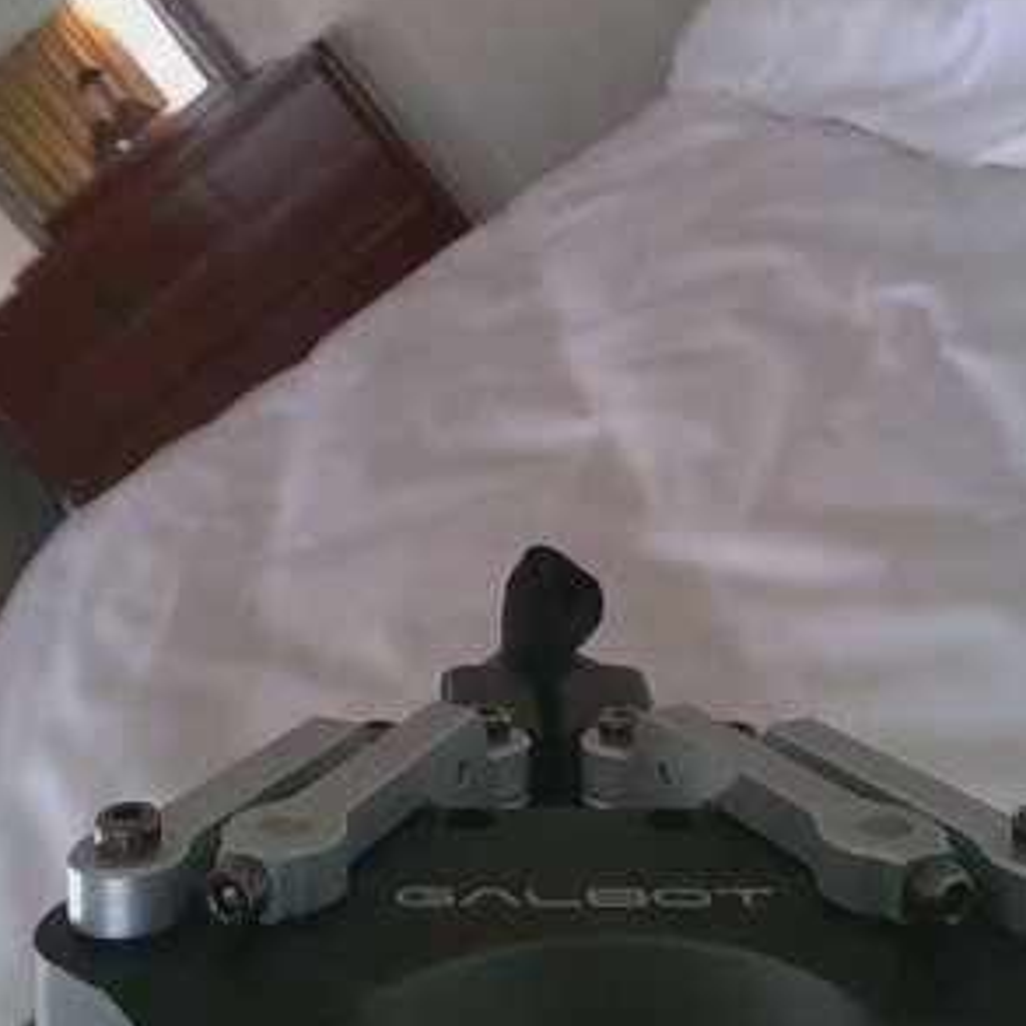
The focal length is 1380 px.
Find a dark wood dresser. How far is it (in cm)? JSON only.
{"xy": [187, 278], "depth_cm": 312.1}
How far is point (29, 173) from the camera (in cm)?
344.4
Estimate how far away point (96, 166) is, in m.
3.45
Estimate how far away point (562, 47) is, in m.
3.45
